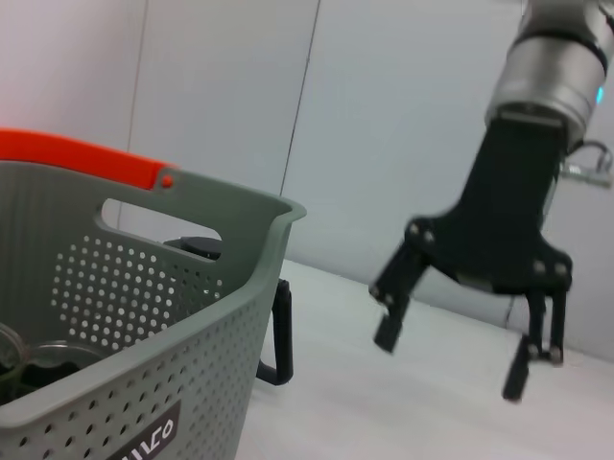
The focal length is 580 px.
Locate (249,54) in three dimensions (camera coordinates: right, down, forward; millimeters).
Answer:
(-78, -275, 895)

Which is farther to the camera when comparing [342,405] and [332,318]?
[332,318]

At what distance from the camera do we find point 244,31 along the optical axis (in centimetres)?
88.2

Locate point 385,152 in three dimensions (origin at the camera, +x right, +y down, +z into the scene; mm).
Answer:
(126, -122, 877)

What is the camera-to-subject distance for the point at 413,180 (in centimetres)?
86.7

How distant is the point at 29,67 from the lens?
45.8cm

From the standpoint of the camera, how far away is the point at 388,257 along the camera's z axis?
0.900m

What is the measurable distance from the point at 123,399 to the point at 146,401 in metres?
0.018

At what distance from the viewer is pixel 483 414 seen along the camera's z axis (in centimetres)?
57.1

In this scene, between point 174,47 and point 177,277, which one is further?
point 174,47

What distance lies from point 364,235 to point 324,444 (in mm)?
478

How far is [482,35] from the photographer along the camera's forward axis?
0.804m

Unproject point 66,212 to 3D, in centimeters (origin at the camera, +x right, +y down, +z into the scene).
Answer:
(-18.5, -1.7, 46.3)

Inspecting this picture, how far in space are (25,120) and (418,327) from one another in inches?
20.61

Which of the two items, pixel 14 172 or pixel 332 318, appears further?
pixel 332 318

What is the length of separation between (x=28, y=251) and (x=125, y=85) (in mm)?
193

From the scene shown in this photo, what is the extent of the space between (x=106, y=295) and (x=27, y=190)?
10.2cm

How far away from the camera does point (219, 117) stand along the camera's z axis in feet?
3.070

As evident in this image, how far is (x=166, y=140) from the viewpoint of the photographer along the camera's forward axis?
86.9cm

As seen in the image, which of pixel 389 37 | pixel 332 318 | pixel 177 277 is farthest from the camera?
pixel 389 37

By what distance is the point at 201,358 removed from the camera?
0.288 m

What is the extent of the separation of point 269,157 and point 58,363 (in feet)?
1.812

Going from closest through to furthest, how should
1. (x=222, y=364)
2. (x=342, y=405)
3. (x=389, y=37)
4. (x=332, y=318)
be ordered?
1. (x=222, y=364)
2. (x=342, y=405)
3. (x=332, y=318)
4. (x=389, y=37)
